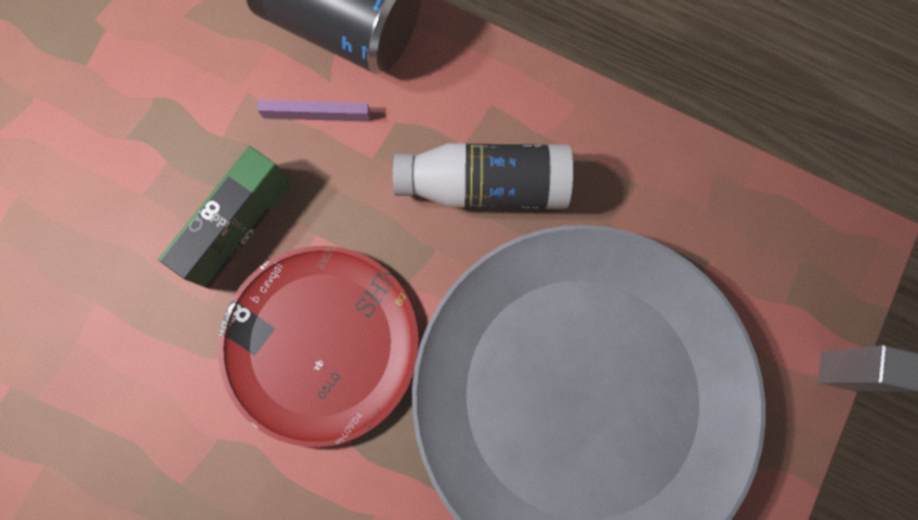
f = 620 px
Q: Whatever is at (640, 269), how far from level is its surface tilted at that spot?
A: about 28°
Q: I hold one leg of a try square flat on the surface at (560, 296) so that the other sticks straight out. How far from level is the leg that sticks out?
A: about 90°
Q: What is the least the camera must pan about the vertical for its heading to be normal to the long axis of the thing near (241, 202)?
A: about 55°
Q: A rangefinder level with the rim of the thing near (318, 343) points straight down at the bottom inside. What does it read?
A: about 0.3 in
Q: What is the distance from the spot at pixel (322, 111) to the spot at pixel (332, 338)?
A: about 6.6 in
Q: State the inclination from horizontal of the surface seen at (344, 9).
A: about 33°
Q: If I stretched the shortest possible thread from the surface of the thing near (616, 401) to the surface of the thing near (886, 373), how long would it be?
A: about 1.9 in
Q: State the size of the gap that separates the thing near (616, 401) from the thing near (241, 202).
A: about 5.7 in
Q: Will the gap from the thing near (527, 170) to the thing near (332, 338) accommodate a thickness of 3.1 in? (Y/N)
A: N
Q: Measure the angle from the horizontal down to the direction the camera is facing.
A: about 79°
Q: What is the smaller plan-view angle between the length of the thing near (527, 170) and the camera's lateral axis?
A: about 1°
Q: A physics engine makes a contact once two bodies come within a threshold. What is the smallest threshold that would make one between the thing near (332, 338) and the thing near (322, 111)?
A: about 4.0 in
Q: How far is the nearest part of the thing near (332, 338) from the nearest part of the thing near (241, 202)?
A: about 0.8 in
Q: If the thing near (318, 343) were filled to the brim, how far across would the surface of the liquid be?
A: about 5.2 in
